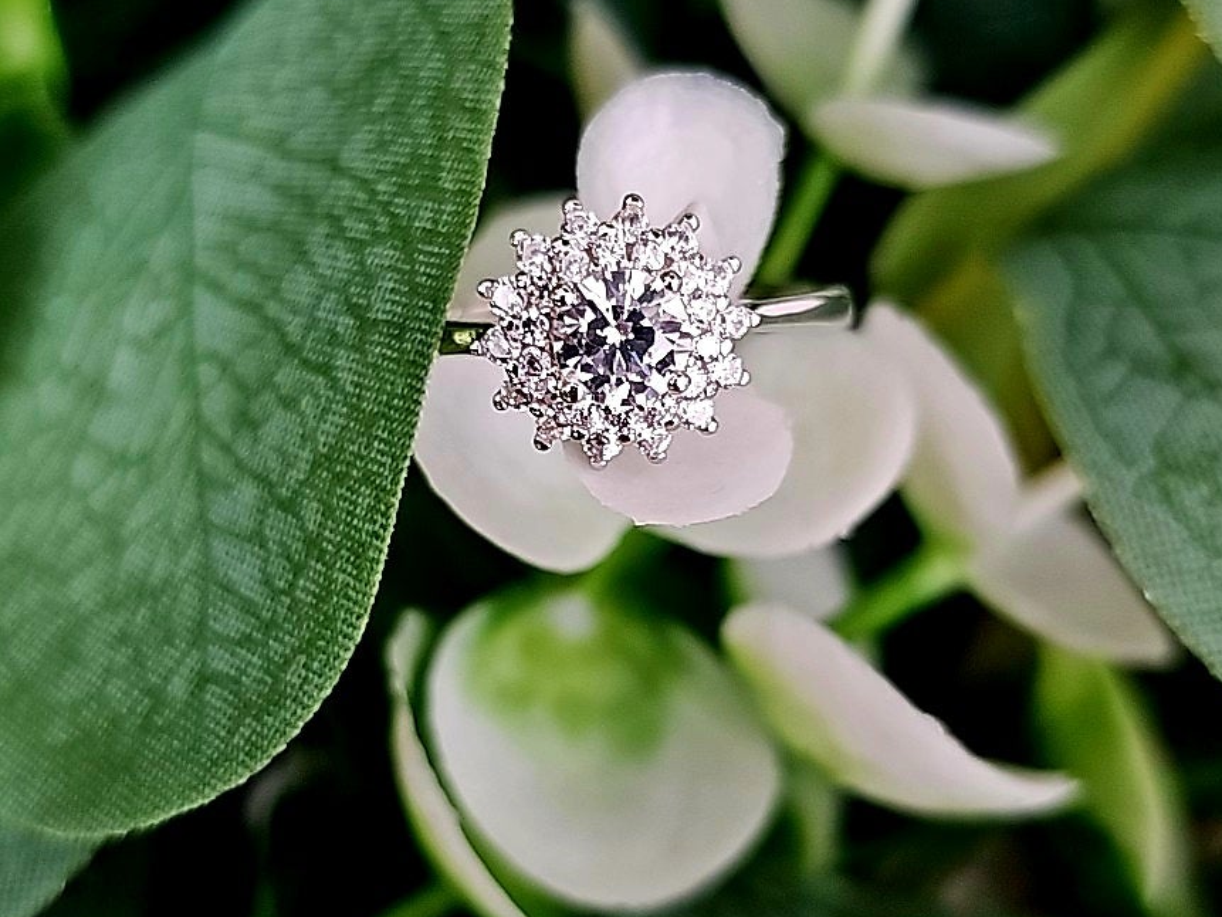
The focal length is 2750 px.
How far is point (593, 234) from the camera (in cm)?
12.5
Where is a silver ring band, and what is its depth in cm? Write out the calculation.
Location: (768, 315)
Edge pixels: (440, 337), (855, 304)
Apparent span = √((855 - 440)² + (337 - 304)²) = 416 px
Actual span ≈ 2.0 cm
Depth = focal length · actual span / apparent span = 2750 · 2.0 / 416 = 13.2 cm
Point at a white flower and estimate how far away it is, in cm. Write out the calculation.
Location: (765, 425)
Edge pixels: (662, 528), (710, 75)
Apparent span = √((710 - 662)² + (528 - 75)²) = 456 px
Actual span ≈ 2.1 cm
Depth = focal length · actual span / apparent span = 2750 · 2.1 / 456 = 12.7 cm
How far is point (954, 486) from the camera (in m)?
0.14
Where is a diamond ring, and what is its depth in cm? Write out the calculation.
Location: (623, 330)
Edge pixels: (443, 351), (846, 307)
Apparent span = √((846 - 443)² + (351 - 307)²) = 405 px
Actual span ≈ 1.8 cm
Depth = focal length · actual span / apparent span = 2750 · 1.8 / 405 = 12.2 cm
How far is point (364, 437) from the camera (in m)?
0.11
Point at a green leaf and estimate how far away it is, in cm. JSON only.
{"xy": [195, 392], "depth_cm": 12.0}
